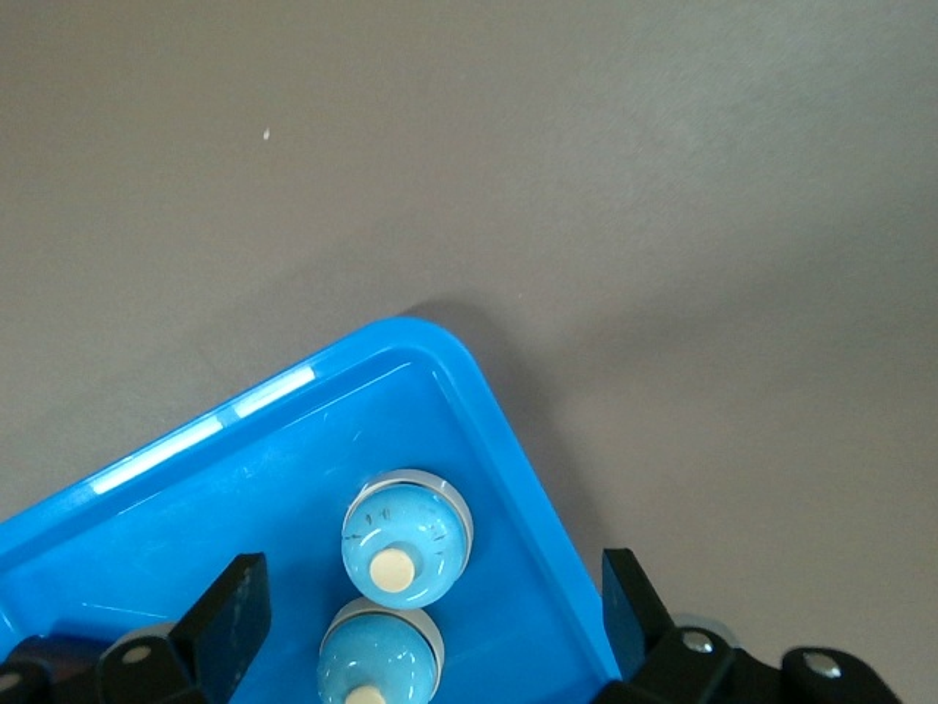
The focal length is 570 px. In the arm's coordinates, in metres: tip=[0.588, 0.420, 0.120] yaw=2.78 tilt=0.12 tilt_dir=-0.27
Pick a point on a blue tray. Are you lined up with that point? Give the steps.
Blue tray: at (112, 558)
Where the gripper would land: (477, 446)
Gap right in the picture ≈ -0.201 m
Gap up in the picture ≈ -0.066 m
Picture right, in the arm's axes = (cos(yaw), sin(yaw)) = (cos(2.78), sin(2.78)) = (-0.935, 0.354)
Picture up, in the arm's axes = (-sin(yaw), cos(yaw)) = (-0.354, -0.935)
Move = gap right × picture right + gap up × picture up = -0.201 × (-0.935, 0.354) + (-0.066) × (-0.354, -0.935) = (0.211, -0.009) m
Goal = tip + move = (0.588, 0.420) + (0.211, -0.009) = (0.799, 0.411) m
Length of the move = √(0.211² + (-0.009)²) = 0.211 m
Lined up (within 0.02 m)? 0.211 ≥ 0.02, so no
